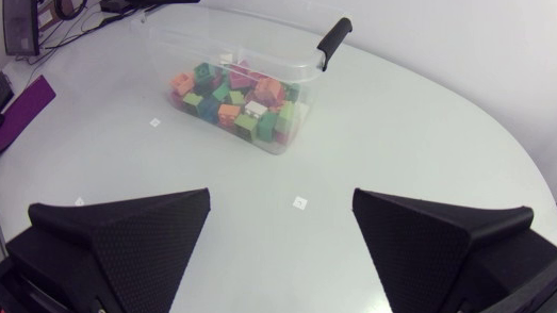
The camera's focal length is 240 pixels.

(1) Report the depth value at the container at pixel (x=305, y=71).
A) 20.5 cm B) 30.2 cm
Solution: A)
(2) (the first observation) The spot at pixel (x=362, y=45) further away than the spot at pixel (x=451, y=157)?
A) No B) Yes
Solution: B)
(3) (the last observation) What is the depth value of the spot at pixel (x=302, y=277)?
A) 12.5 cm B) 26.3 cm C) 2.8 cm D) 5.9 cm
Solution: B)
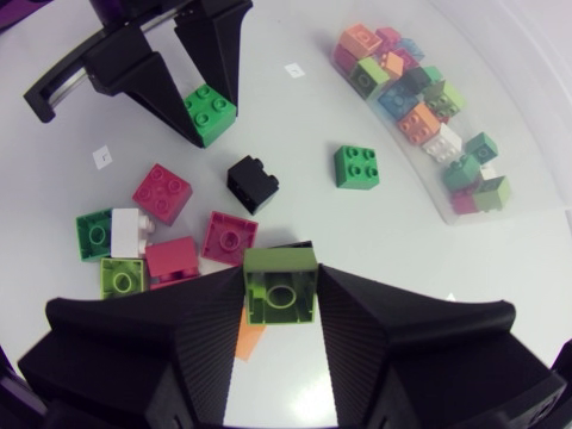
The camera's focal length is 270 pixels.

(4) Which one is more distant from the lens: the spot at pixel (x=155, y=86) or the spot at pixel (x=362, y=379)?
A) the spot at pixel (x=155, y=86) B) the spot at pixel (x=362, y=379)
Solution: A)
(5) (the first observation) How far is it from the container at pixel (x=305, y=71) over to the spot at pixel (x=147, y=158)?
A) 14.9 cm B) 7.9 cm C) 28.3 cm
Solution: C)
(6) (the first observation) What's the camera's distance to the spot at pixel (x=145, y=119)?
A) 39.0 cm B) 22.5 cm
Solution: A)
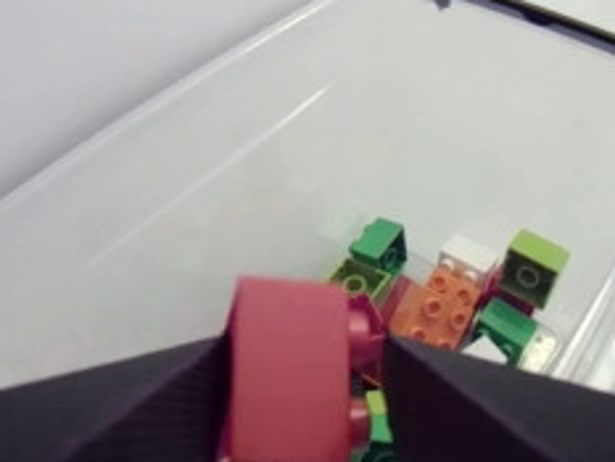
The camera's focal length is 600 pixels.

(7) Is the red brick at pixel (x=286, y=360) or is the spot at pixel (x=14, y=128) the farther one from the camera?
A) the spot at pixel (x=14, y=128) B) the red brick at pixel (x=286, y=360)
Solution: A)
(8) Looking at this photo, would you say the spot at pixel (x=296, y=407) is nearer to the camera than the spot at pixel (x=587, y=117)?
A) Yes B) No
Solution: A)
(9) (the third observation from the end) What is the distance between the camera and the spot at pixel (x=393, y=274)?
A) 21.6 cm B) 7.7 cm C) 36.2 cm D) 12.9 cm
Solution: B)
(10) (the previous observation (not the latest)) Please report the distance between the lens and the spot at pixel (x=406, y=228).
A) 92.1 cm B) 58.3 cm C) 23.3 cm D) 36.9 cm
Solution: C)
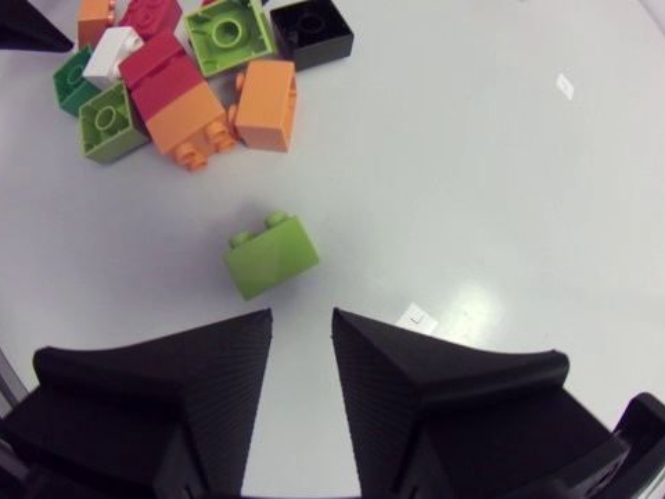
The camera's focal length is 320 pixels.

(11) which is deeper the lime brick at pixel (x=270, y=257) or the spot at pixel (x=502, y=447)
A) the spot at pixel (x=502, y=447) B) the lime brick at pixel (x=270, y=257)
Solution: B)
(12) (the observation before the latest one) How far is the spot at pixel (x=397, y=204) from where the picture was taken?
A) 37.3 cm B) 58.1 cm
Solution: A)
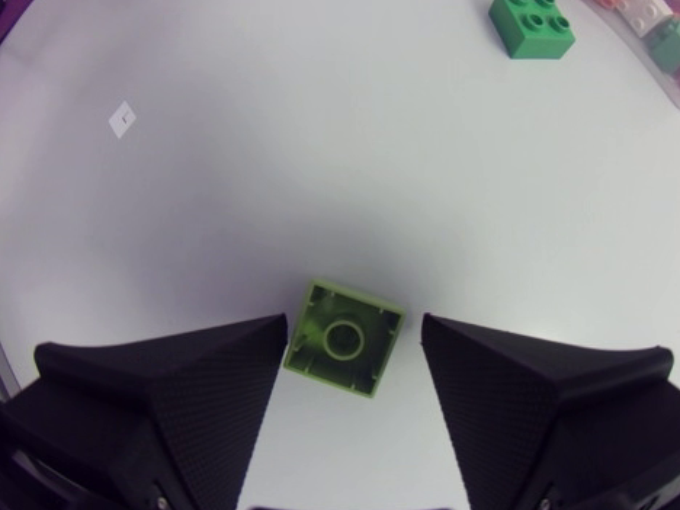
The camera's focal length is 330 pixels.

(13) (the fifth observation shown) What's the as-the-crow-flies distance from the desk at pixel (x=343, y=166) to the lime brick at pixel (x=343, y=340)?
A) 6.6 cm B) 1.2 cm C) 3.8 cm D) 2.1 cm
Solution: A)
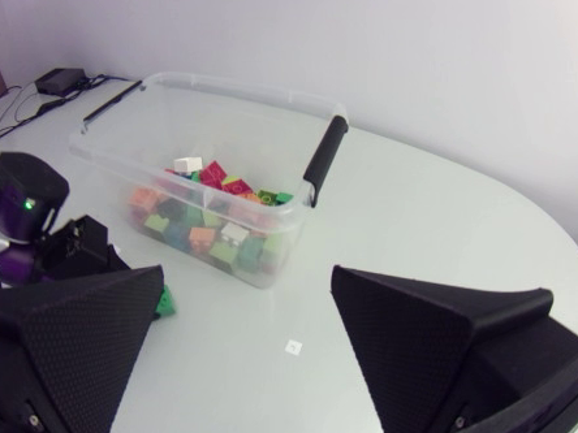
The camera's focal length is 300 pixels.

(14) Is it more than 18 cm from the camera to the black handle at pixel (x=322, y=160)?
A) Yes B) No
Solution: A)
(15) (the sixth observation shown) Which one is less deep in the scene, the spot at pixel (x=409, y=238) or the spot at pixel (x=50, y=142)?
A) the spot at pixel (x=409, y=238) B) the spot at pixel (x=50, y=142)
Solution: A)
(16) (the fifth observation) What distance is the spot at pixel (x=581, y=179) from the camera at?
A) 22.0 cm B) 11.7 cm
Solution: B)
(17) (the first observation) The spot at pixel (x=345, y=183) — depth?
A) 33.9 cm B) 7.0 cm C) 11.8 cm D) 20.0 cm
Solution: A)
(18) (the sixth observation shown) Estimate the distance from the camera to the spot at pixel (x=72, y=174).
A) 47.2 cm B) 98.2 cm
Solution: A)
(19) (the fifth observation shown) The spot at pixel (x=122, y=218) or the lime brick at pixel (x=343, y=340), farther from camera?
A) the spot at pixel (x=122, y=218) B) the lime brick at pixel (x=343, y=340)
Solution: A)
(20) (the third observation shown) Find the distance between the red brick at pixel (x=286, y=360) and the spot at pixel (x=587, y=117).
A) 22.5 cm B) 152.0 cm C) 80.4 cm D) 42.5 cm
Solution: A)
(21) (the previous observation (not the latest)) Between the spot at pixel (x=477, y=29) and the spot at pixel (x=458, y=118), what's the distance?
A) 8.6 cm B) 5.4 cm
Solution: B)
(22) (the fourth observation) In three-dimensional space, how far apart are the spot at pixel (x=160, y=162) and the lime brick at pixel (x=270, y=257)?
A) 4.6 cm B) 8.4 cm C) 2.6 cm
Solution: B)
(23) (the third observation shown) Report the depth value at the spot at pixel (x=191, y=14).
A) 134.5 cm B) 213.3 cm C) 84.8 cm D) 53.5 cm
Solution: D)
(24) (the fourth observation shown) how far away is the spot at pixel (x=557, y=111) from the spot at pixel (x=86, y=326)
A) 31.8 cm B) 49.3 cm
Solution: A)
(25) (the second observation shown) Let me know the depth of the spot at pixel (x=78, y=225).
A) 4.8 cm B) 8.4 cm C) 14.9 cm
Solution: C)
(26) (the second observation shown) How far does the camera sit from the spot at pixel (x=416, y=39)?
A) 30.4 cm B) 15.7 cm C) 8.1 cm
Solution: B)
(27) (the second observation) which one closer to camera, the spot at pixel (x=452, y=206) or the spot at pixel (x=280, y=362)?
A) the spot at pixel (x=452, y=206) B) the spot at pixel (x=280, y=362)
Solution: B)
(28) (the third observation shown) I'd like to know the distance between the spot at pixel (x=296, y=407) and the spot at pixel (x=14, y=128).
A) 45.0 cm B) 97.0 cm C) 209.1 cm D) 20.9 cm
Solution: A)
